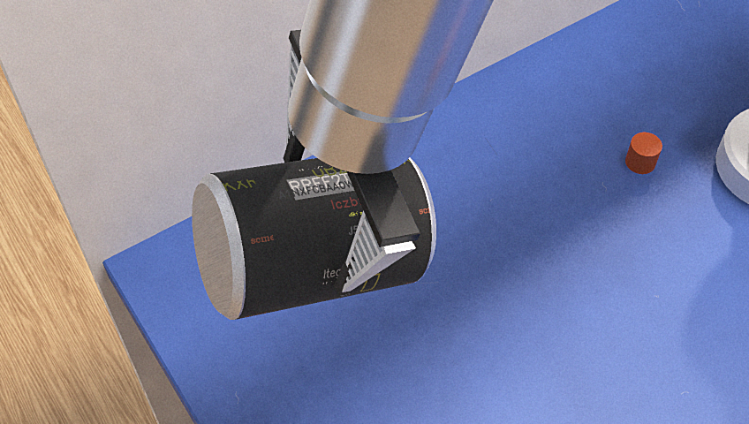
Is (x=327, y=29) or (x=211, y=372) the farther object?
(x=211, y=372)

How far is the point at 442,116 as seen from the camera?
973 mm

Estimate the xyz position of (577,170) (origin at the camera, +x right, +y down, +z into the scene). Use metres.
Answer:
(0.183, -0.037, 0.936)

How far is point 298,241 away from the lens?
1.630ft

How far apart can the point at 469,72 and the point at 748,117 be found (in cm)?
25.8

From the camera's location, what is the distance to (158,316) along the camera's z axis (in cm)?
85.2

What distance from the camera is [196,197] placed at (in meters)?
0.53

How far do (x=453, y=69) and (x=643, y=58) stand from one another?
2.142 feet

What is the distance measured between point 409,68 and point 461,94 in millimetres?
600

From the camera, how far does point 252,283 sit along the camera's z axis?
0.49 m

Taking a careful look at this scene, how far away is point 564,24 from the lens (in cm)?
103.3

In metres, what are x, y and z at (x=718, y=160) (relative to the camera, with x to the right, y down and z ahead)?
(0.308, -0.046, 0.928)

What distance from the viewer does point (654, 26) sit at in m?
1.04

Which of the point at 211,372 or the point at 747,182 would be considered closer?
the point at 211,372

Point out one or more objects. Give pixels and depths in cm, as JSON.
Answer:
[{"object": "can", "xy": [293, 235], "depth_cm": 49.6}]

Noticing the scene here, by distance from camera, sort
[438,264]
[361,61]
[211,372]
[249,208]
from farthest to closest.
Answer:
[438,264] > [211,372] > [249,208] > [361,61]

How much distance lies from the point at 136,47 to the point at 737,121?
52.9cm

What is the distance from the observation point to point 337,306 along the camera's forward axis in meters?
0.86
